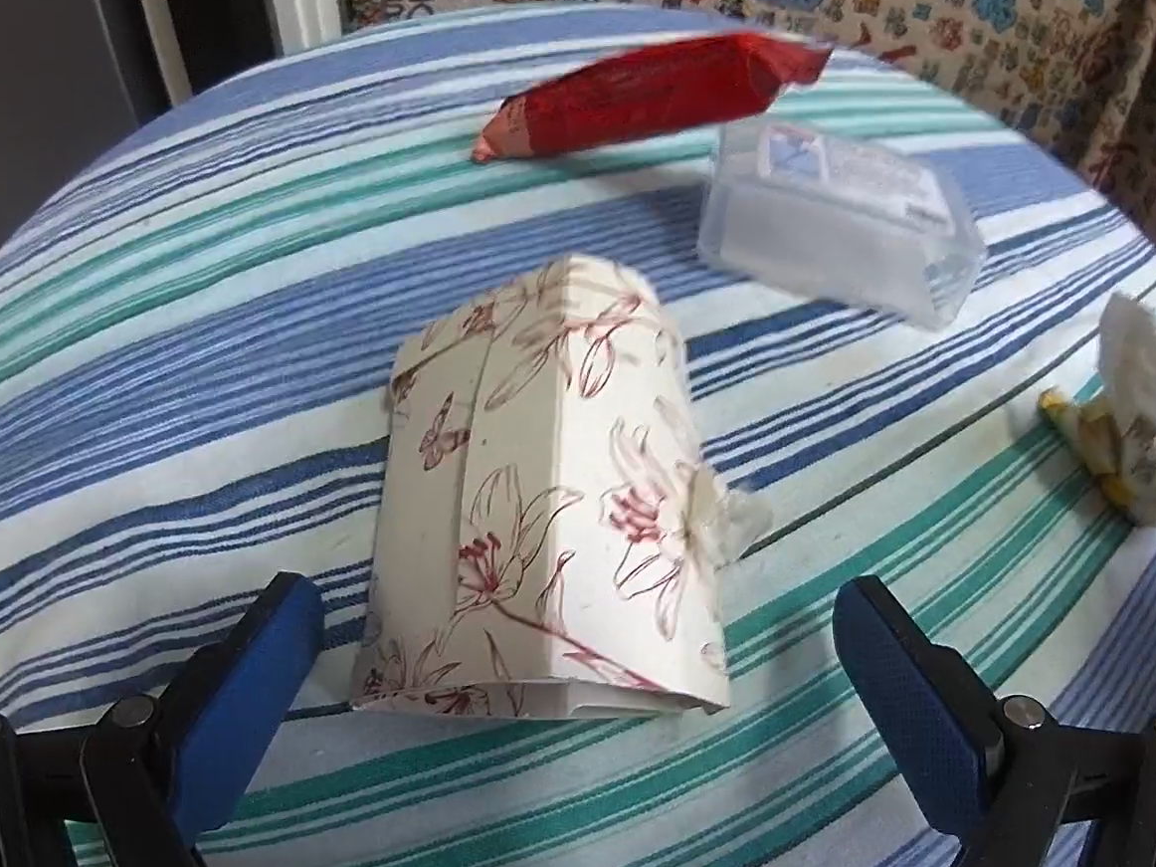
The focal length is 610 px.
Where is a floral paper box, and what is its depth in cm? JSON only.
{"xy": [550, 502], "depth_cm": 9.0}
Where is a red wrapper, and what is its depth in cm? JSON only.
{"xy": [650, 90], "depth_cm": 16.8}
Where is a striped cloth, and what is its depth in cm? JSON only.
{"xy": [82, 383], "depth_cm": 14.4}
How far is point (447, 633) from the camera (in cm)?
8.8
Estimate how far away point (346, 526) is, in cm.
12.6
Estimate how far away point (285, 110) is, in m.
0.239
